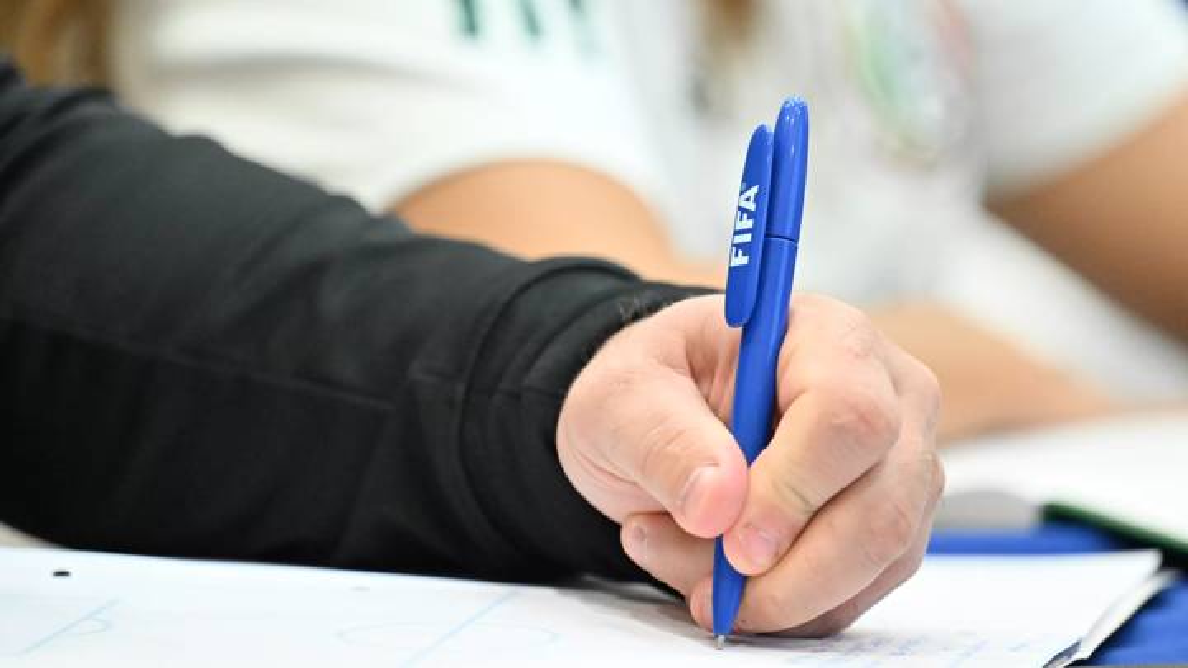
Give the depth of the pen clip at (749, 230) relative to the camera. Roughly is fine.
The camera sees the pen clip at (749, 230) at a depth of 25 inches.
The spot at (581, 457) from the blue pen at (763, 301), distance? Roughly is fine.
The distance from the spot at (581, 457) to the blue pen at (763, 301) is 3 inches.
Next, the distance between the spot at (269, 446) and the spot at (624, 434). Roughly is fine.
The actual distance between the spot at (269, 446) and the spot at (624, 434) is close to 6 inches.
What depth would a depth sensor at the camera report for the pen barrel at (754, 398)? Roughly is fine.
The pen barrel at (754, 398) lies at roughly 25 inches from the camera.
